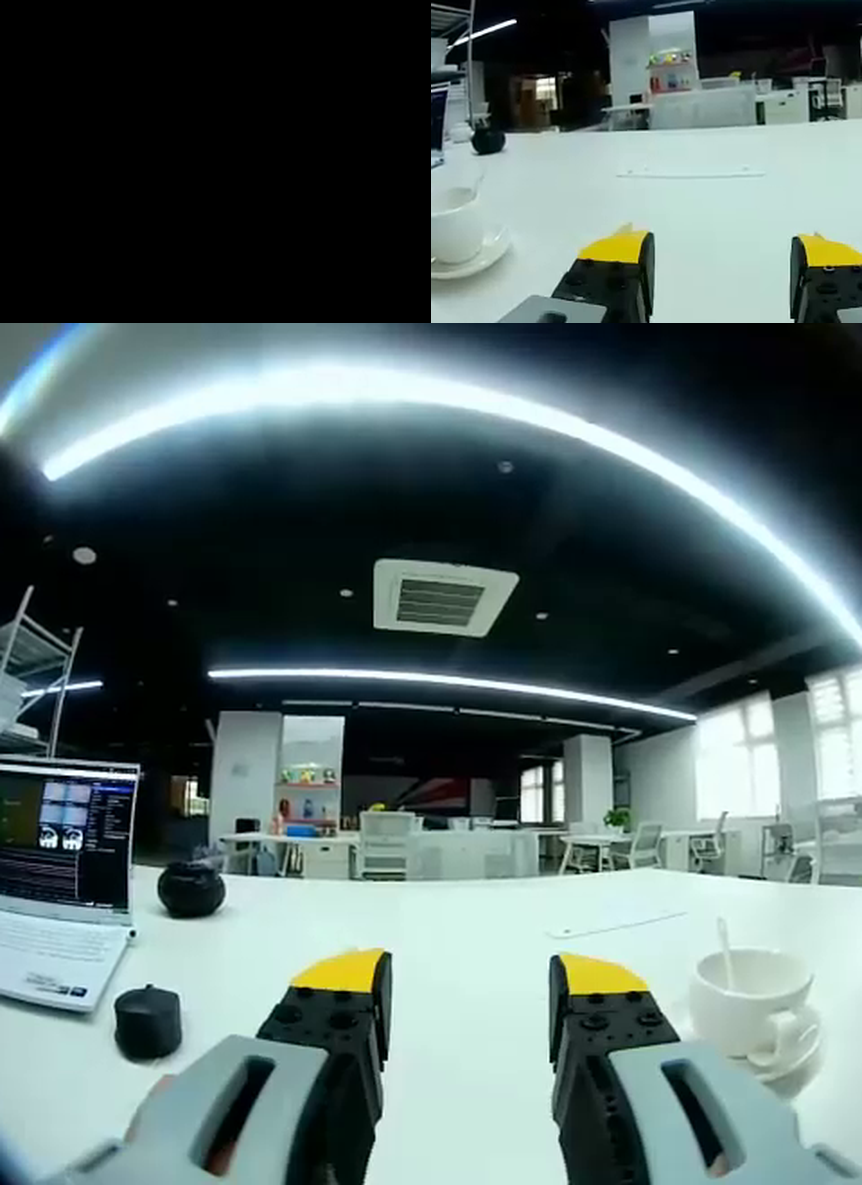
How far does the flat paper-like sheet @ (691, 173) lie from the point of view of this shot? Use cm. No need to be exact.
About 58 cm from the camera.
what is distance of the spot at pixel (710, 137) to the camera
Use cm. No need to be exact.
Its depth is about 92 cm.
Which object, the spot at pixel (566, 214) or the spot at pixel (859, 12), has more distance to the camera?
That's the spot at pixel (859, 12).
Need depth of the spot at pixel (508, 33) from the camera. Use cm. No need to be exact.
That's 540 cm.
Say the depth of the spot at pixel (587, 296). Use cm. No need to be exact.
I'd estimate 8 cm.
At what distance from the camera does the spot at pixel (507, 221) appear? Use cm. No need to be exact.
About 41 cm.
